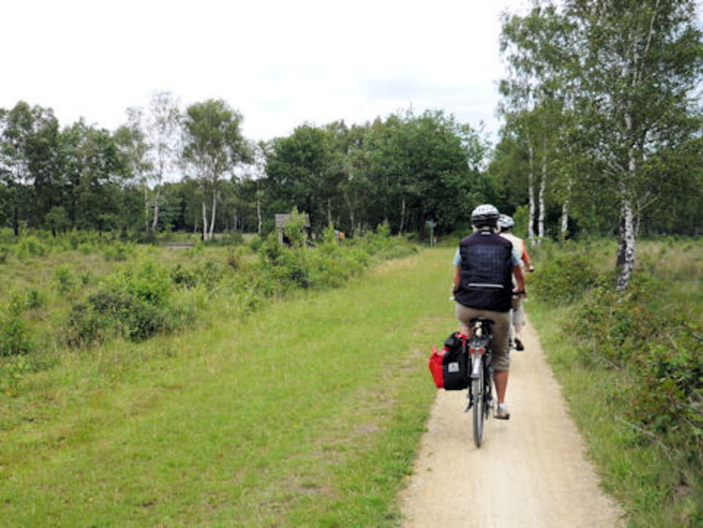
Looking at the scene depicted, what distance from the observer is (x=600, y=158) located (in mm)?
14539

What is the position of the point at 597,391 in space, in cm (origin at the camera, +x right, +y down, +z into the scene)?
(294, 153, 658)

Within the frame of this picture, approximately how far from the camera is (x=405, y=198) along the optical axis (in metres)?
54.6

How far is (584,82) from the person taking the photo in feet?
47.4

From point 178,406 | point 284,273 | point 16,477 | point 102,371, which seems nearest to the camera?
point 16,477

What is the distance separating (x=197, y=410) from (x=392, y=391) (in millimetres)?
2485

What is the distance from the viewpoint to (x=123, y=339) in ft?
35.4

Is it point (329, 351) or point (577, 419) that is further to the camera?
point (329, 351)

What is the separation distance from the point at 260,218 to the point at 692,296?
50538mm

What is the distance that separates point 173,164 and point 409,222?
80.6ft

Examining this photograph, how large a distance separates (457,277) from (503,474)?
71.2 inches

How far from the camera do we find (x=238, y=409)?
22.1ft

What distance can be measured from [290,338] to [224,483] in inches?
238

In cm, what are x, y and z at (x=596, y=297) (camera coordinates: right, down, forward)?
(419, 57, 940)

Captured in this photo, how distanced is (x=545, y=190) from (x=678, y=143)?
1855 centimetres

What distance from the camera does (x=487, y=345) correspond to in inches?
201

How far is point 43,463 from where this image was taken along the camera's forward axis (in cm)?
544

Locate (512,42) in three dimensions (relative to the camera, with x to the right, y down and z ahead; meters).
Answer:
(7.99, -10.96, 27.19)

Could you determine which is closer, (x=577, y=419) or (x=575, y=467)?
(x=575, y=467)

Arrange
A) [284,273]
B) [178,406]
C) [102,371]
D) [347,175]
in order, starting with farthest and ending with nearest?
[347,175] > [284,273] > [102,371] > [178,406]

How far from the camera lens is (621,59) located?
1467cm

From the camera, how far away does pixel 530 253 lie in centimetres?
2912
